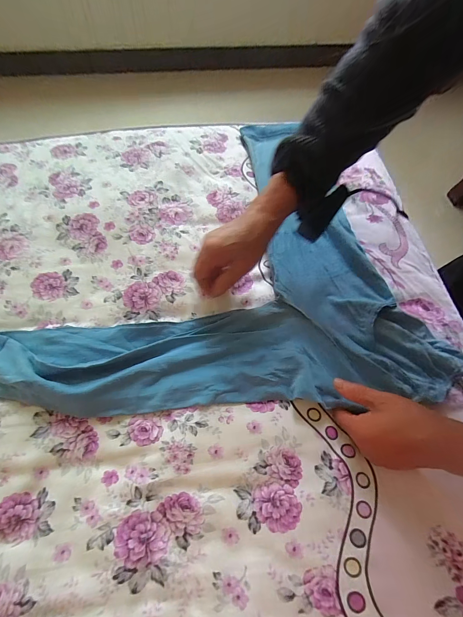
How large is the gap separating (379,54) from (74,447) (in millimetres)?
512

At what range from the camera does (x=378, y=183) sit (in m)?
0.54

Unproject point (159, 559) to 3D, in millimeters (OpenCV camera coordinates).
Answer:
(-72, 251, 242)

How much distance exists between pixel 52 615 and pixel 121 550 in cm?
7.5

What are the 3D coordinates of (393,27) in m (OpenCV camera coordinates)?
(0.142, -0.249, 0.287)

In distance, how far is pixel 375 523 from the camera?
0.28 metres

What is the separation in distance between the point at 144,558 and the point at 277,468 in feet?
0.54

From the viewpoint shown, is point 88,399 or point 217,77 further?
point 217,77

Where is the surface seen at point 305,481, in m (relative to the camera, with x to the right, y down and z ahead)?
(0.080, 0.193, 0.292)

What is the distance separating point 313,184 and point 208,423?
30.1 centimetres

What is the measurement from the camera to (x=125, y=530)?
9.75 inches

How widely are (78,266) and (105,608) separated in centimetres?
40.3

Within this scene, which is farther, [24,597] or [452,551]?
[452,551]

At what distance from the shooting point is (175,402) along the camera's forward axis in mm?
314

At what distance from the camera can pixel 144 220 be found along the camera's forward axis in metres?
0.44

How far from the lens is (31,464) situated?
0.27 meters

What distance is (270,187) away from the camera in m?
0.33

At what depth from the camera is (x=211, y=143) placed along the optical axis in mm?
559

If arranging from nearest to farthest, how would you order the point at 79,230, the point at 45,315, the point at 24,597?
the point at 24,597 < the point at 45,315 < the point at 79,230

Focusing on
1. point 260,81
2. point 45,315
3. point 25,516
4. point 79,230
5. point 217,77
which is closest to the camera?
point 25,516

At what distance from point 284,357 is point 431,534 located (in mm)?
231

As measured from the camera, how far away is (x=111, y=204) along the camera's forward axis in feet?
1.47

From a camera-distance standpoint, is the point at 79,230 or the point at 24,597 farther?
the point at 79,230
